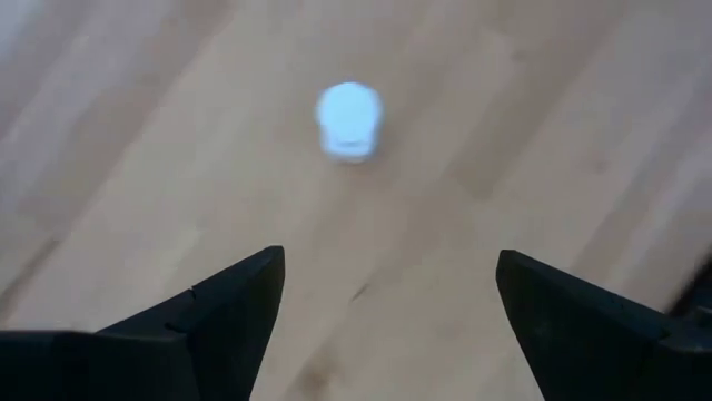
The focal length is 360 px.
> What move in the plane normal to the approach direction makes the tool tip face the bottle at (350, 120) head-on in inches? No need to be exact.
Left: 1 inch, up: 1 inch.
